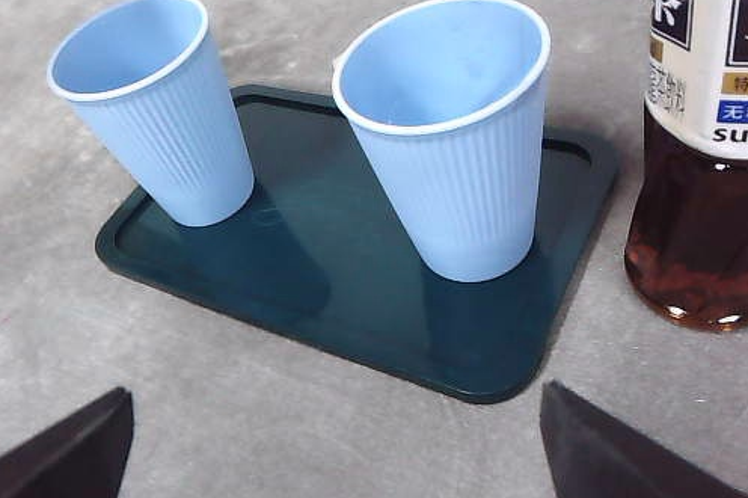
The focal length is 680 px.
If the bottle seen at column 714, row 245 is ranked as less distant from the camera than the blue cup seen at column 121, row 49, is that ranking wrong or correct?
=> Correct
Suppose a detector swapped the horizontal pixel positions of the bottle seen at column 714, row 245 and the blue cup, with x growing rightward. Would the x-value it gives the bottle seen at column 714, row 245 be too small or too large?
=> Too small
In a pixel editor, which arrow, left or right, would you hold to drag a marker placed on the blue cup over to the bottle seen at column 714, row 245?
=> Right
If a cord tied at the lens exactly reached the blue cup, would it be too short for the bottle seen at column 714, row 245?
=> No
